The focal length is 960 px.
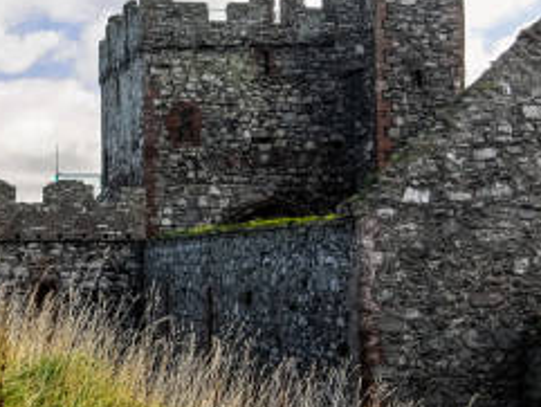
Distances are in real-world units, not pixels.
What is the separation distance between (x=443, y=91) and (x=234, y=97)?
4516 mm

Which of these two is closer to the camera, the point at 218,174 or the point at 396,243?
the point at 396,243

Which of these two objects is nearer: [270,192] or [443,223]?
[443,223]

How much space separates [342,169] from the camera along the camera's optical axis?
21.3 meters

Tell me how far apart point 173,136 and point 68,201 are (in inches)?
123

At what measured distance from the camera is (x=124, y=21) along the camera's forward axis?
2208cm

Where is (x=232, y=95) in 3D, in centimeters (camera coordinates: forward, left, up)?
(2113, 85, 235)

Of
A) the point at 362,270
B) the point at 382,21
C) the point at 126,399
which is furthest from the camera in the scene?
the point at 382,21

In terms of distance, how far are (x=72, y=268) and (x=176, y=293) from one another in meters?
2.44

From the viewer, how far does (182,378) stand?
7960 mm

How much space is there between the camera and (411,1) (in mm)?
18956

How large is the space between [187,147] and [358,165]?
11.8 ft

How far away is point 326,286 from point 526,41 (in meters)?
3.98

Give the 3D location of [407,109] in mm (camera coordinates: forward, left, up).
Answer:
(19192, -2577, 1811)

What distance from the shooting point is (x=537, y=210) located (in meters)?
12.7

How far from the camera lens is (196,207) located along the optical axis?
806 inches

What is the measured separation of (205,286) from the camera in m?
16.2

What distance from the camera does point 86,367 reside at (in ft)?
24.3

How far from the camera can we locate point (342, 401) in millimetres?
11843

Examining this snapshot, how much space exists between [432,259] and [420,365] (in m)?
1.29

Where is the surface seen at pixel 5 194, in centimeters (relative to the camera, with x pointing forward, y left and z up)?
(1825, 513, 18)

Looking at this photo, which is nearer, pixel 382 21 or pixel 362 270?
pixel 362 270

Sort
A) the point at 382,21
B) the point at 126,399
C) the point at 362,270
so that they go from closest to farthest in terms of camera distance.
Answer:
the point at 126,399, the point at 362,270, the point at 382,21
